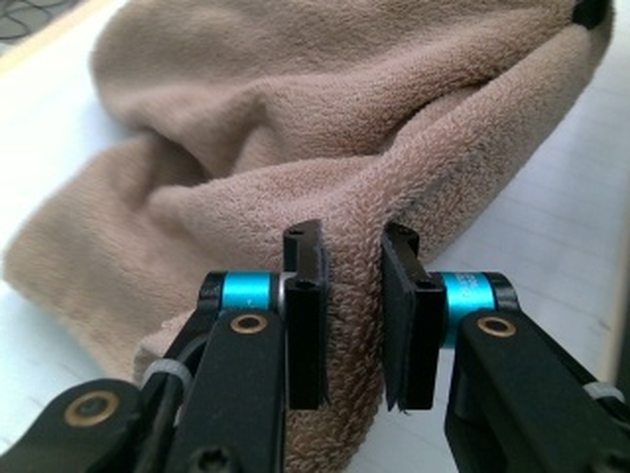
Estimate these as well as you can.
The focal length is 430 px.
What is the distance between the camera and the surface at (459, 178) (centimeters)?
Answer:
It's about 12.8cm away.
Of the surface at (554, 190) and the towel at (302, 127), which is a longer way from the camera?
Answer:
The farther one is the surface at (554, 190).
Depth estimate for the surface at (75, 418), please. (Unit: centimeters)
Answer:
5.4cm.
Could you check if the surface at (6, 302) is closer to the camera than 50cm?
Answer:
Yes
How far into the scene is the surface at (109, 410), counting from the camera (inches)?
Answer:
It's about 2.2in away.
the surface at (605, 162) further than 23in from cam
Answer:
No
